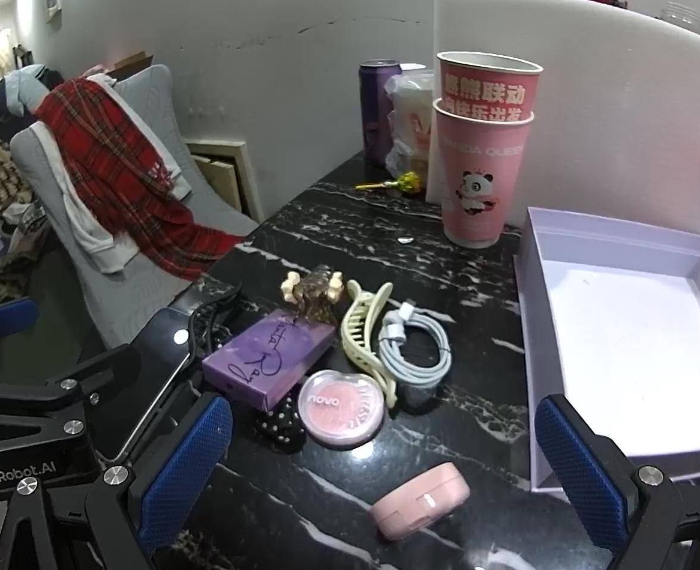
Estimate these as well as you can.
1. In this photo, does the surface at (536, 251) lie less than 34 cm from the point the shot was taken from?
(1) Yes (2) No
1
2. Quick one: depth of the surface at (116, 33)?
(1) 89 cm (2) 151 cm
1
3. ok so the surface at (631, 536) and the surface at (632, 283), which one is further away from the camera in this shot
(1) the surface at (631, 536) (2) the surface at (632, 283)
2
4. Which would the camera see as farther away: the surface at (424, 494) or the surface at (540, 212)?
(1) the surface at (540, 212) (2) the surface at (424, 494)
1
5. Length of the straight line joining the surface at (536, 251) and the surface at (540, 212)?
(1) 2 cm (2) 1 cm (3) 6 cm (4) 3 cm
3
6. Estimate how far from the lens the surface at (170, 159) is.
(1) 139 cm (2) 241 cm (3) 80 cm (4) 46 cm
3
